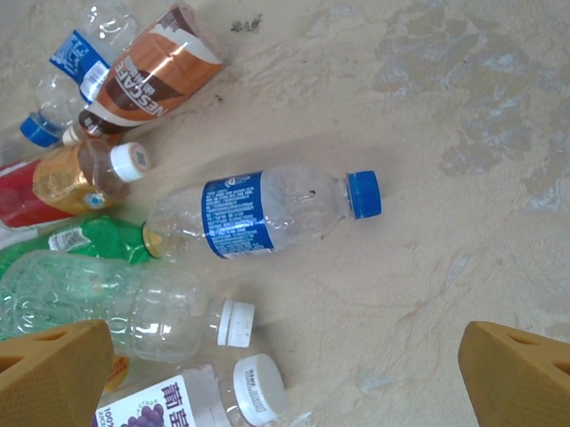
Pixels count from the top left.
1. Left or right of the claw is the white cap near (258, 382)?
left
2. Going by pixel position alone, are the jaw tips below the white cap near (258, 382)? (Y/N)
N
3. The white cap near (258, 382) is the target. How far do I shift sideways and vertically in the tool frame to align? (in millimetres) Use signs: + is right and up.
(-16, -116)
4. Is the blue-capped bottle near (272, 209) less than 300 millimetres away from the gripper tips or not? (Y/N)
Y
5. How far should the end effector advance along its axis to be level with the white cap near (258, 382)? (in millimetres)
74
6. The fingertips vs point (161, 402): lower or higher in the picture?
higher
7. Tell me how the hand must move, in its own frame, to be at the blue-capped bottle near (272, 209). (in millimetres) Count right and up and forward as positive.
(-9, -24, 125)
